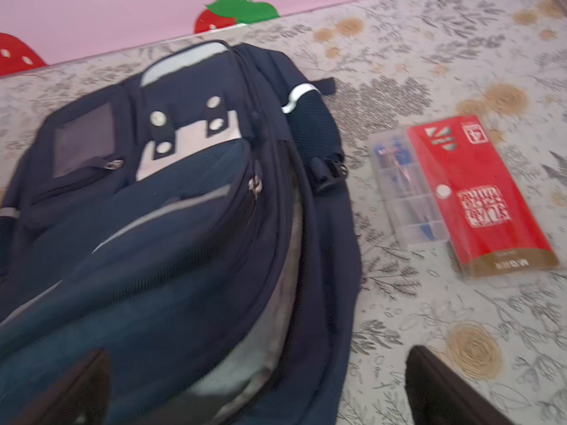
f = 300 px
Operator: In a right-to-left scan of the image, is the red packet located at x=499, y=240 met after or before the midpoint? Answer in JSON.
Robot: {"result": "before"}
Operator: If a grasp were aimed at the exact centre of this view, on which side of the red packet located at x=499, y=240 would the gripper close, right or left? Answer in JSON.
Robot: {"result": "left"}
